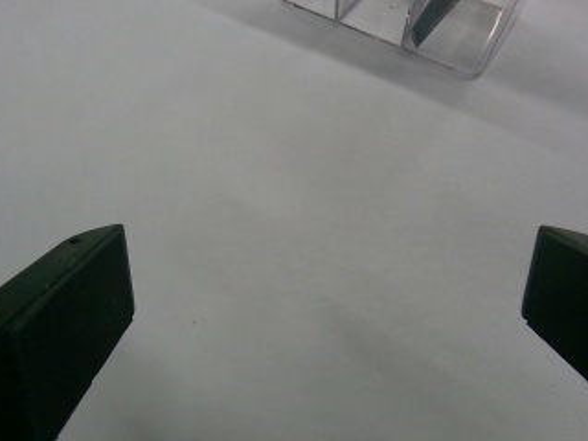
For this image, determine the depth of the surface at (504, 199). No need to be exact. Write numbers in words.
Seven inches
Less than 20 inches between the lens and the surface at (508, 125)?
Yes
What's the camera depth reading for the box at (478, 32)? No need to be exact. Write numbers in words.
Nine inches
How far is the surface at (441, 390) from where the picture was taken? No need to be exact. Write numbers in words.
Six inches
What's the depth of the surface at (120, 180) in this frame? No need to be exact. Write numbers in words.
Eight inches
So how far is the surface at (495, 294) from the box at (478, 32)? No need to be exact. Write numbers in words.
Six inches
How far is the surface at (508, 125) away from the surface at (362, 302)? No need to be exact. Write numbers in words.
Four inches
